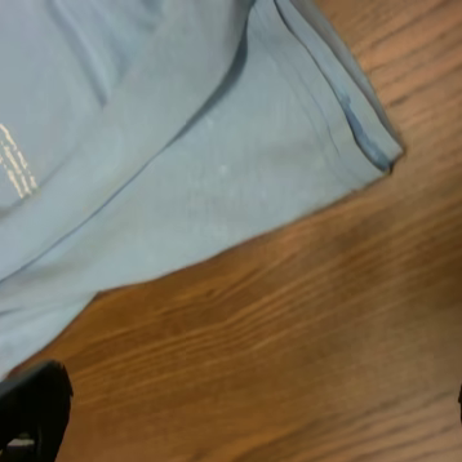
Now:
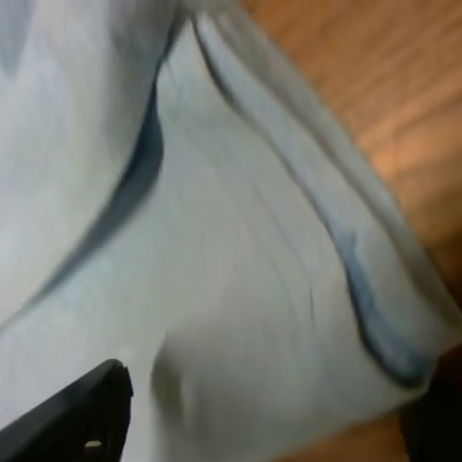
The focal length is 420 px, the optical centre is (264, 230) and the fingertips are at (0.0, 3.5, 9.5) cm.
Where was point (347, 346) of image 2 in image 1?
[349, 147]
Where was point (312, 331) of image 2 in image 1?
[331, 142]
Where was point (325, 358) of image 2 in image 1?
[339, 154]
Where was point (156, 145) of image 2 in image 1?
[244, 50]
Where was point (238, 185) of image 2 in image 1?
[288, 73]
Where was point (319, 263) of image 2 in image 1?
[331, 111]
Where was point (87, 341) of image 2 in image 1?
[199, 165]
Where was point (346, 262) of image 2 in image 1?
[345, 110]
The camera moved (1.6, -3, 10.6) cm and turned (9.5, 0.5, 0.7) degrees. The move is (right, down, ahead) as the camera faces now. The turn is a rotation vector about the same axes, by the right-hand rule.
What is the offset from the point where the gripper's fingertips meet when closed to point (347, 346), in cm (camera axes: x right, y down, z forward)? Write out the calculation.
Match in image 1: (349, 147)
Lens distortion: small
Without the rotation = (349, 147) rotated by (-9.5, -0.5, -0.7) degrees = (343, 217)
Parallax in y = 217 - 346 = -129 px
Pixels from centre = 217 - 230 = -13 px
Depth = (focal length * move down - pixels from centre * move ahead) / parallax = (420 * (-3) - (-13) * 10.6) / (-129) = (-1260 - (-137.8)) / (-129) = -1122.2 / (-129) = 8.7 cm
Right of the camera = (x - centre x) * depth / focal length = (347 - 264) * 8.7 / 420 = 1.7 cm
Down from the camera = (y - centre y) * depth / focal length = (346 - 230) * 8.7 / 420 = 2.4 cm
Offset = (right, down, depth) - fingertips = (1.7, 2.4, 8.7) - (0.0, 3.5, 9.5) = (1.7, -1.1, -0.8) cm
Between the fingers? maybe
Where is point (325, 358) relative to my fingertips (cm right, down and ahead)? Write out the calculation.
Match in image 1: (339, 154)
Lens distortion: small
Without the rotation = (339, 154) rotated by (-9.5, -0.5, -0.7) degrees = (334, 224)
Parallax in y = 224 - 358 = -134 px
Pixels from centre = 224 - 230 = -6 px
Depth = (focal length * move down - pixels from centre * move ahead) / parallax = (420 * (-3) - (-6) * 10.6) / (-134) = (-1260 - (-63.6)) / (-134) = -1196.4 / (-134) = 8.9 cm
Right of the camera = (x - centre x) * depth / focal length = (325 - 264) * 8.9 / 420 = 1.3 cm
Down from the camera = (y - centre y) * depth / focal length = (358 - 230) * 8.9 / 420 = 2.7 cm
Offset = (right, down, depth) - fingertips = (1.3, 2.7, 8.9) - (0.0, 3.5, 9.5) = (1.3, -0.8, -0.6) cm
Between the fingers? yes
